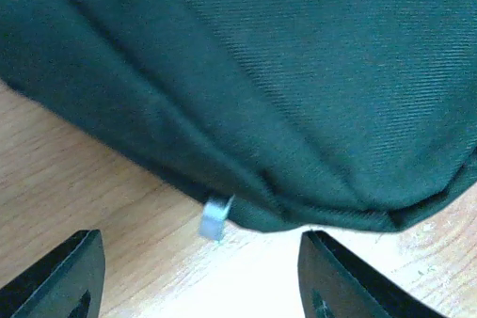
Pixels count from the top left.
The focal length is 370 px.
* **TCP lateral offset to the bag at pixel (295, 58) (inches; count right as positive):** 0.8
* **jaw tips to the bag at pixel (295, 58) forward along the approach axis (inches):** 0.2
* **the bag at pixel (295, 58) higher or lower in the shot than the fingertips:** higher
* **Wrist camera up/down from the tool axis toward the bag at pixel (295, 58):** up
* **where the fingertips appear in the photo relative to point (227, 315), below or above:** above
